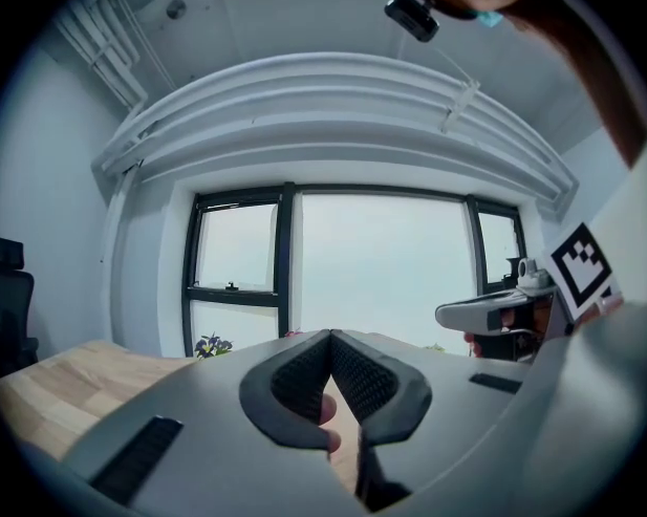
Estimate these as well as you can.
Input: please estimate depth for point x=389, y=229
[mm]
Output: ~1155 mm
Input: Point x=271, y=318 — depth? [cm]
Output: ~110.1 cm
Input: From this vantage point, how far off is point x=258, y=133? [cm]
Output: ~88.8 cm
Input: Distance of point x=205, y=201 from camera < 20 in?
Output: no
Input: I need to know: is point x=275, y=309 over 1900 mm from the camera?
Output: no
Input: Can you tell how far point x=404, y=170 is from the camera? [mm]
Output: ~942 mm
